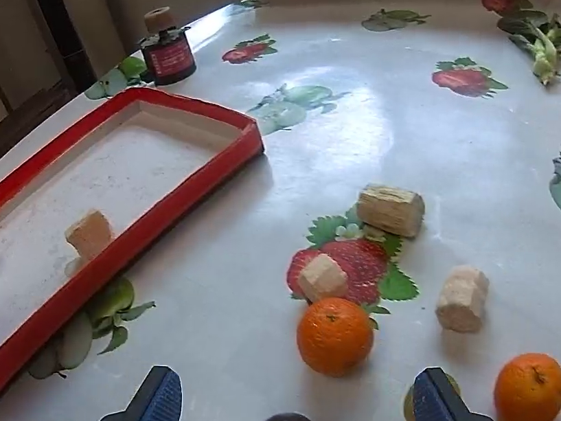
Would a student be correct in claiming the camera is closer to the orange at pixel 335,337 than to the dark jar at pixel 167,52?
yes
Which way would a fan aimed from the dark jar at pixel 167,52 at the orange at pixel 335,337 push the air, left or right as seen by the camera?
right
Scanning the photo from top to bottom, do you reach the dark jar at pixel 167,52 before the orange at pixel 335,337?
yes
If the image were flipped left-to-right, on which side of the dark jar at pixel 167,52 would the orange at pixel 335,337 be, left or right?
left
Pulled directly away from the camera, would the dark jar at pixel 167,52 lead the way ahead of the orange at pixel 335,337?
yes
